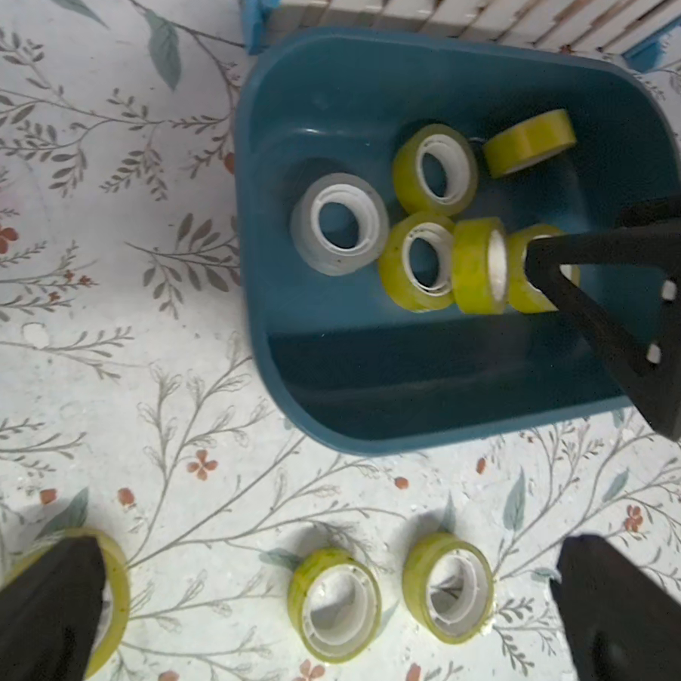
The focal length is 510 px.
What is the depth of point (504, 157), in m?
0.291
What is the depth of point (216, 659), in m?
0.221
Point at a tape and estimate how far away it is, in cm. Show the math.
Position in the image: (336, 587)
Opposite edges: (294, 626), (376, 580)
Apparent span = sqrt((376 - 294)^2 + (626 - 580)^2) = 94 px
Physical span ≈ 4.1 cm
Distance = focal length * physical span / apparent span = 510 * 4.1 / 94 = 22.2 cm
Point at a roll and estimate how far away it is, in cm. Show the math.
Position in the image: (341, 190)
Opposite edges: (317, 180), (361, 267)
Apparent span = sqrt((361 - 317)^2 + (267 - 180)^2) = 97 px
Physical span ≈ 4.7 cm
Distance = focal length * physical span / apparent span = 510 * 4.7 / 97 = 24.7 cm
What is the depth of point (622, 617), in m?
0.076
